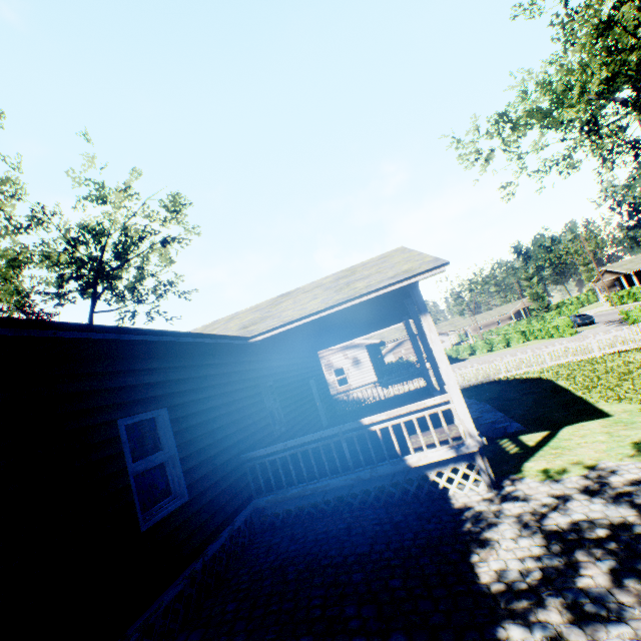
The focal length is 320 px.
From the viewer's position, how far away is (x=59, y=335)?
10.1 feet

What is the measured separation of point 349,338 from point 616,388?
9.90 m

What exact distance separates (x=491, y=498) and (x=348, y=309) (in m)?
4.64

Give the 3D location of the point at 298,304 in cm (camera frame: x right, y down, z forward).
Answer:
(-56, -41, 837)

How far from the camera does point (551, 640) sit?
3.03 meters

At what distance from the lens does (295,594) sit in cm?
454

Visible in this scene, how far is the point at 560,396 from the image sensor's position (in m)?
11.3

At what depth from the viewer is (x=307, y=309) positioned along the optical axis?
711 centimetres

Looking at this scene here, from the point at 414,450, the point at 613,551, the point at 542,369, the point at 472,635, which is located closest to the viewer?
the point at 472,635

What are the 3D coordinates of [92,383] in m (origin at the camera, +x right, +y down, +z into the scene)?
(-3.25, 0.89, 4.57)

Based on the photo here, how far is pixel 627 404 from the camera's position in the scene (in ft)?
29.1

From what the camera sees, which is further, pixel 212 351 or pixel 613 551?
pixel 212 351

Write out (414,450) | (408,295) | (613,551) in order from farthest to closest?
(408,295)
(414,450)
(613,551)

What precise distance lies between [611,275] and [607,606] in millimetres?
72094

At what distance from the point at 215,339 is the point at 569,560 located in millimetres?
5855

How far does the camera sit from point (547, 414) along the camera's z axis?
31.7ft

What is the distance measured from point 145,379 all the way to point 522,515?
6.55 metres

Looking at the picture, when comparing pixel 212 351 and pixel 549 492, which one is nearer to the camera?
pixel 549 492

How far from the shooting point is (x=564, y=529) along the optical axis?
4512mm

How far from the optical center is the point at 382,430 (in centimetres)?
1014

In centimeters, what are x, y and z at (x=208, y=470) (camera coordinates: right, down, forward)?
(-216, 289, 620)

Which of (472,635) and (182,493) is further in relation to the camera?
(182,493)

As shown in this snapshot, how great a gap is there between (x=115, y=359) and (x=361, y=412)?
11956 millimetres
